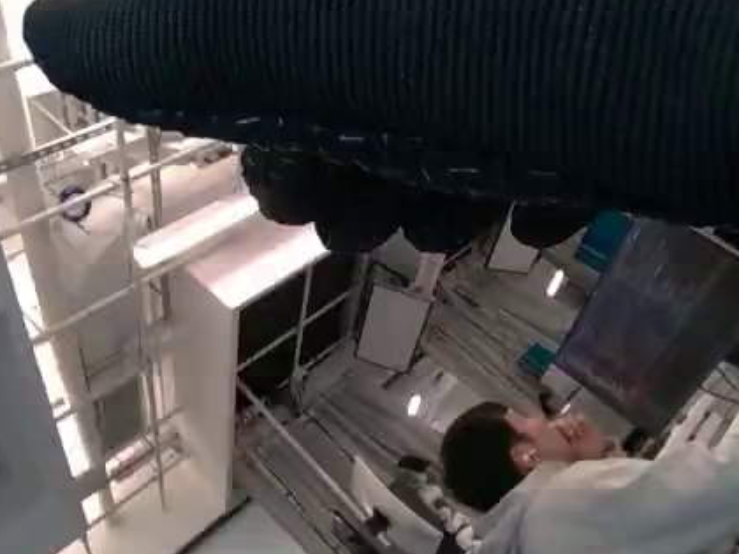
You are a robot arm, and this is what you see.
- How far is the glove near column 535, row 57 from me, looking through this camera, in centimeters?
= 6.2
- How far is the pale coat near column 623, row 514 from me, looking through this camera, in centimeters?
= 102.5
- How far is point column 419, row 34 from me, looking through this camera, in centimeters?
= 6.5
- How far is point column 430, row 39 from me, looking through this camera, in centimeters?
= 6.5
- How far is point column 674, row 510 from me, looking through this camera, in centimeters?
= 100.0
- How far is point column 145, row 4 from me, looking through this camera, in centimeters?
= 7.8
